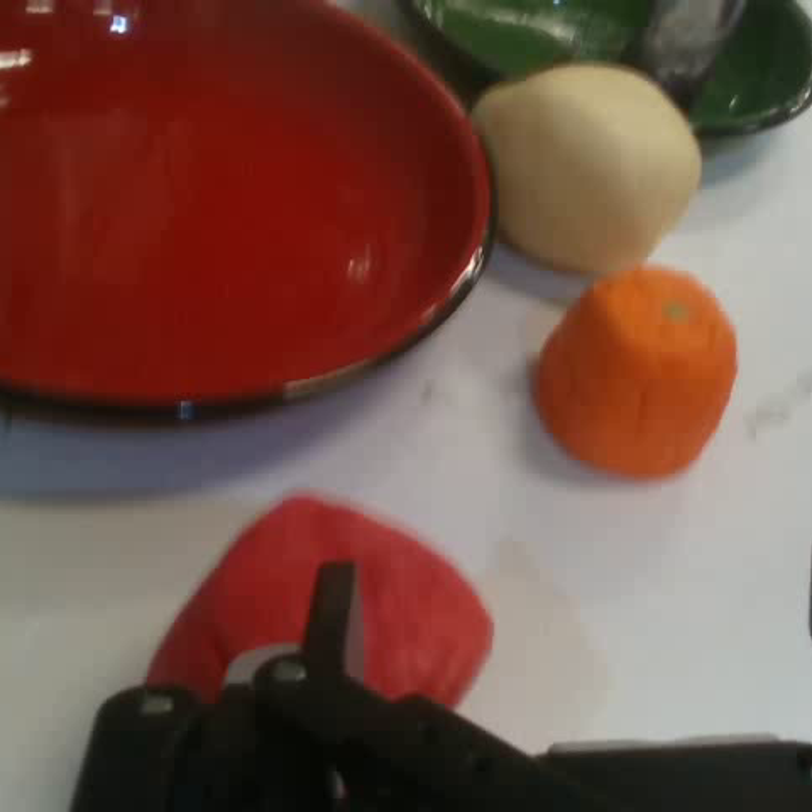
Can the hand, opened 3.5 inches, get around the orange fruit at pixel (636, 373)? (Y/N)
Y
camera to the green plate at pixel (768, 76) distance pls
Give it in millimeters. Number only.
507
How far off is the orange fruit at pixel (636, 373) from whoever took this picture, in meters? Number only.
0.31
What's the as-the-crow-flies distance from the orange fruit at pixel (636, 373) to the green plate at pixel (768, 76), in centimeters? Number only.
27
